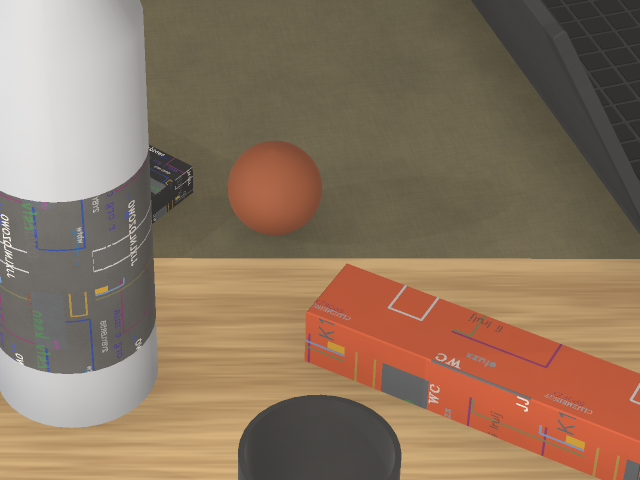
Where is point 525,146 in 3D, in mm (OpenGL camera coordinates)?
(130, 59, -1229)

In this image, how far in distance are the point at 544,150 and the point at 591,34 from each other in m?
0.120

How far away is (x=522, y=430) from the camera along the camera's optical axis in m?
1.019

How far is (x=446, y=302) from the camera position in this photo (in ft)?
3.471

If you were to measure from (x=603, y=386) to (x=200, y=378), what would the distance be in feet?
0.719

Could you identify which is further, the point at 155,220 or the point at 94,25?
the point at 155,220

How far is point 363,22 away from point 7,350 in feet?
1.398

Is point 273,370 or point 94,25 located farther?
point 273,370

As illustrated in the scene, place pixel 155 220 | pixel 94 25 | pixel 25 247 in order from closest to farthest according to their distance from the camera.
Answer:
pixel 94 25 → pixel 25 247 → pixel 155 220

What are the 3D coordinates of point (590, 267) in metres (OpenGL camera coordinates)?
(0.159, -0.016, -1.140)

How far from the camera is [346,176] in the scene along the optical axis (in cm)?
120.1

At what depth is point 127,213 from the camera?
37.68 inches

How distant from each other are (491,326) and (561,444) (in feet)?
0.251

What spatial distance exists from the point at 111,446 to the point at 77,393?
0.034 metres

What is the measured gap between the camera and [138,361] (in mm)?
1026

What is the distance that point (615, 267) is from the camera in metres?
1.141

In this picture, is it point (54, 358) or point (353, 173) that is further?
point (353, 173)

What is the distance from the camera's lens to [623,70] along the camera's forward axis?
50.05 inches

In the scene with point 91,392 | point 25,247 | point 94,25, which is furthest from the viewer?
point 91,392

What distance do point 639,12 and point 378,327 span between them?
15.53 inches

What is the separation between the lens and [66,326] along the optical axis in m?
0.984

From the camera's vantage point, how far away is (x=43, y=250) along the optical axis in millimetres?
951

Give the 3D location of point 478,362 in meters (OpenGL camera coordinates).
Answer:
(0.084, -0.065, -1.023)
